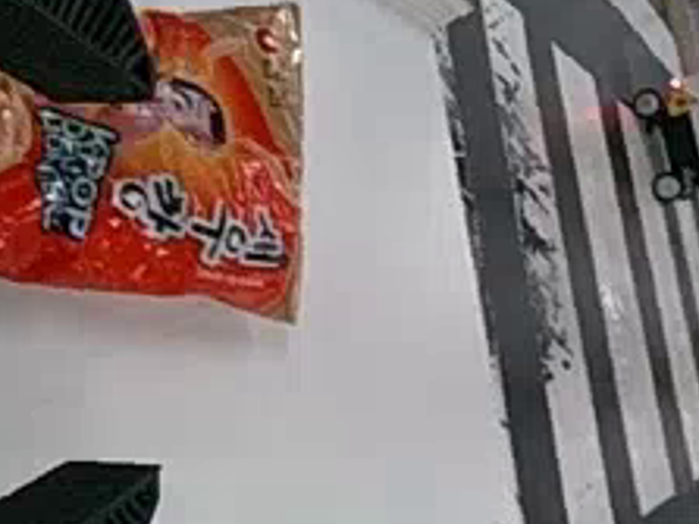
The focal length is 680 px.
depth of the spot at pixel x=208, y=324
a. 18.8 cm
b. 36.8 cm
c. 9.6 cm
b. 36.8 cm
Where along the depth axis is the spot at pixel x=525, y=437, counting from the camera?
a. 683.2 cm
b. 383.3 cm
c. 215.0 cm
c. 215.0 cm
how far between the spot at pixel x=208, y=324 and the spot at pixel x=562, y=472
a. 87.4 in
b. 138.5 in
a. 87.4 in
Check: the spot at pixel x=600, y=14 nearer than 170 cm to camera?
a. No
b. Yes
a. No
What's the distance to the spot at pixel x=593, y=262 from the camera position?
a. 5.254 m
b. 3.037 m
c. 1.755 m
b. 3.037 m
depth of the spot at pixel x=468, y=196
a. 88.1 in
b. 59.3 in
a. 88.1 in
